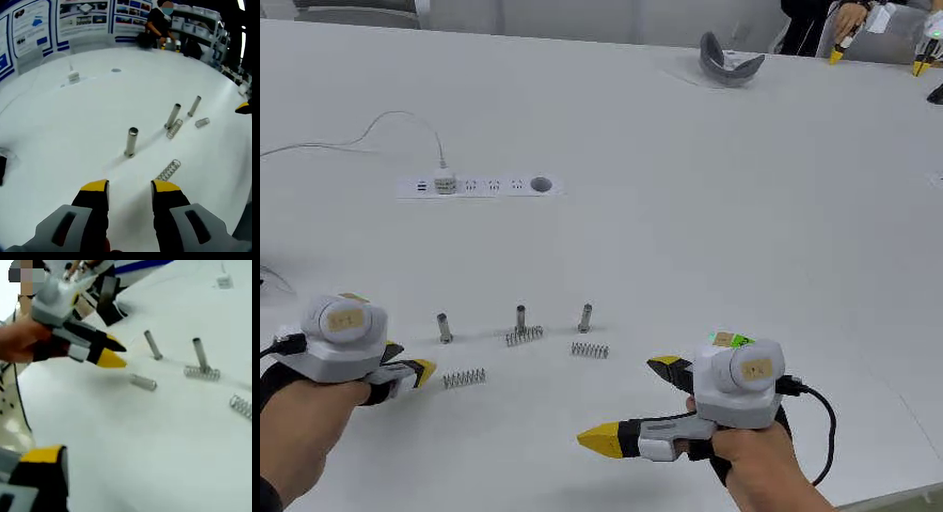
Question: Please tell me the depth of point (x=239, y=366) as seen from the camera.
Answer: 24.7 cm.

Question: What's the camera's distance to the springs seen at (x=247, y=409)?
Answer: 18.9 cm.

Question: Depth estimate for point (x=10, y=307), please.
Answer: 344.7 cm.

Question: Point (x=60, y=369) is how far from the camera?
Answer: 52.7 cm.

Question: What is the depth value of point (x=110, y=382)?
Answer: 37.0 cm.

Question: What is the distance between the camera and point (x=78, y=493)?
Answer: 23.5 cm.

